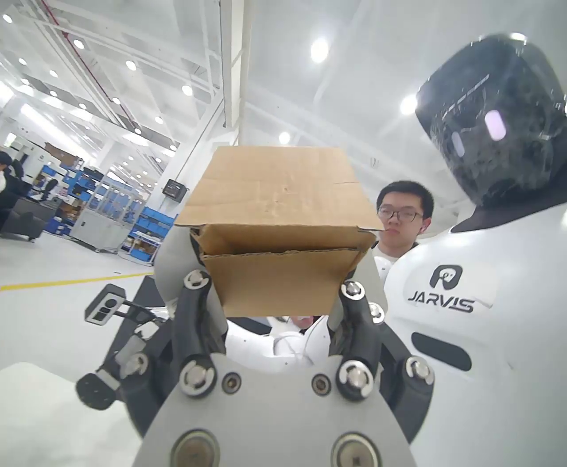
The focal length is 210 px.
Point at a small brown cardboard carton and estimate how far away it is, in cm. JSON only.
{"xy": [282, 223], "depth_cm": 8.4}
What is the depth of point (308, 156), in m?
0.125
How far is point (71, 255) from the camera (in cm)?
368.8
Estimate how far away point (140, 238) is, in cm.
611.0
